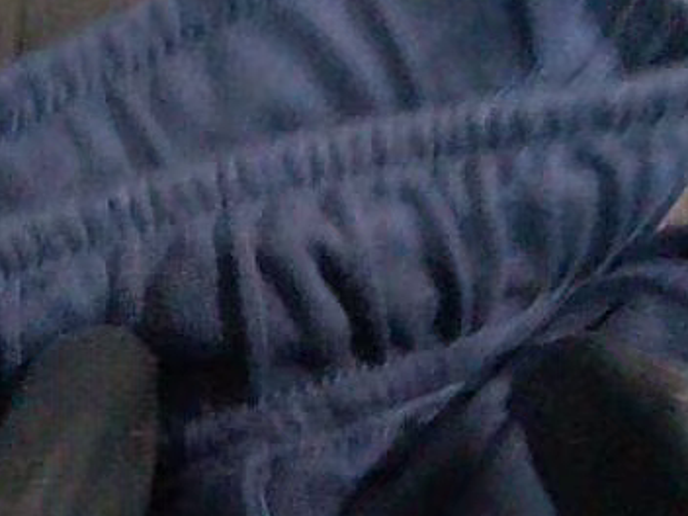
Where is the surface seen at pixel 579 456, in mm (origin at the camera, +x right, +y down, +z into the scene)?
(25, 21, 85)

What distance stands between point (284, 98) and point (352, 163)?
1.4 cm

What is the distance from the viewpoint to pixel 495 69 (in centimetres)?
11.0

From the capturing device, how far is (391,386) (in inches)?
4.42

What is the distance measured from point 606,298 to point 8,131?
8.8cm

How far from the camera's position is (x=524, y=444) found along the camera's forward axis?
0.10m

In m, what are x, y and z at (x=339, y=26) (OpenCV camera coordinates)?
(-0.001, -0.032, 0.113)

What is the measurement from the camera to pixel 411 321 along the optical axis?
125 millimetres

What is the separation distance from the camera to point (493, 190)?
108mm

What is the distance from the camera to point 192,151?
0.347 feet

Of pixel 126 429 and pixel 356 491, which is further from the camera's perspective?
pixel 356 491

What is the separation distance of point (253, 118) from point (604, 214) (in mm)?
54

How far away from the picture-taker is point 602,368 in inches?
3.29

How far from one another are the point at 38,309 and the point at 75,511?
0.04m

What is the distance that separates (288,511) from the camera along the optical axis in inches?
4.02

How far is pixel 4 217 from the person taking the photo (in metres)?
0.10

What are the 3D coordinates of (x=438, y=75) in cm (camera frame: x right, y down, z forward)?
(1.3, -2.4, 11.0)

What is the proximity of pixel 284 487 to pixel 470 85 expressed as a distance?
0.06 m

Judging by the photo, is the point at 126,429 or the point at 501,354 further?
the point at 501,354

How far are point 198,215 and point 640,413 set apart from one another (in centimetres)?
5.9

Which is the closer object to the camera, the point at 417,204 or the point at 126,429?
the point at 126,429
